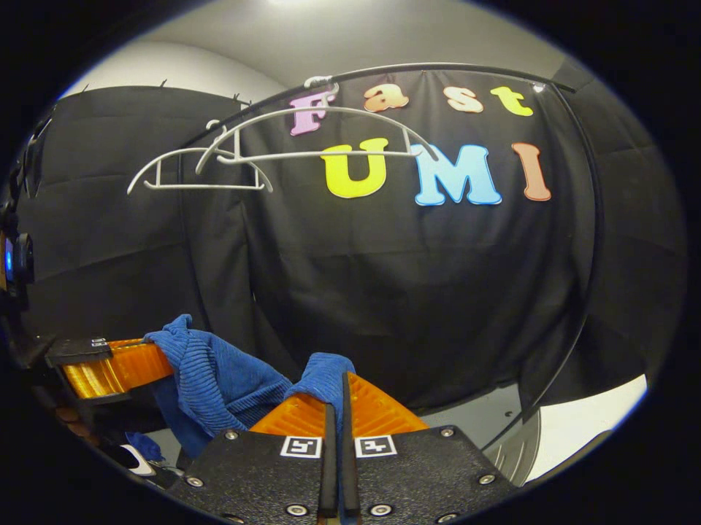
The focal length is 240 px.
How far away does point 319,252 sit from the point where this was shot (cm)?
93.9 centimeters
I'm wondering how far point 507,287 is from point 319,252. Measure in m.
0.785 meters
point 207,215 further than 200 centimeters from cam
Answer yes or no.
No
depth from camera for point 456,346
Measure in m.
0.864 meters
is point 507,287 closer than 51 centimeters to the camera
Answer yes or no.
No
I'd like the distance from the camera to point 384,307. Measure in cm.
86.8 centimeters
